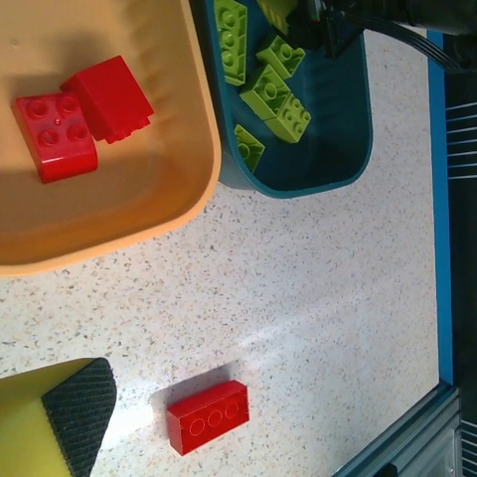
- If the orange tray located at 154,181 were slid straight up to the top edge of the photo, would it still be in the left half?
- yes
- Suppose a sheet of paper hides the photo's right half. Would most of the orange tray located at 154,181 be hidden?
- no
